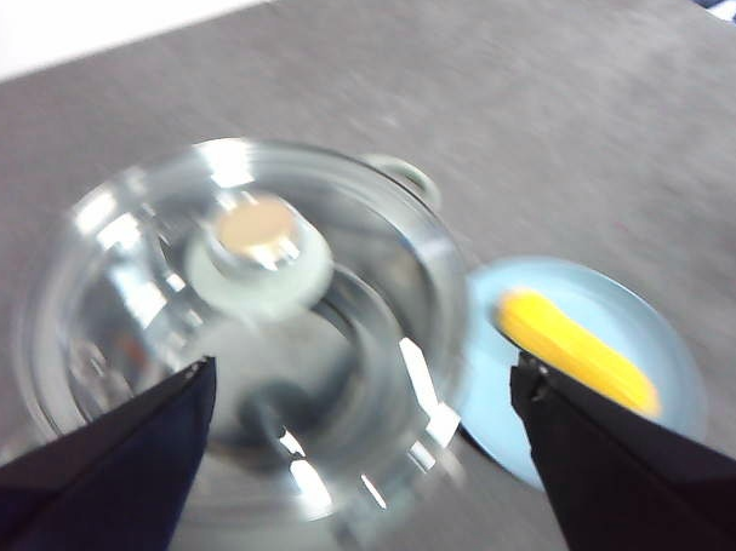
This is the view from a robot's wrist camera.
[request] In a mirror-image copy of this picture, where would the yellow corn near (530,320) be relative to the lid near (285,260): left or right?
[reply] left
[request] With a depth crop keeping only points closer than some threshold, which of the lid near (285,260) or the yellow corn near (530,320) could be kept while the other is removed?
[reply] the lid
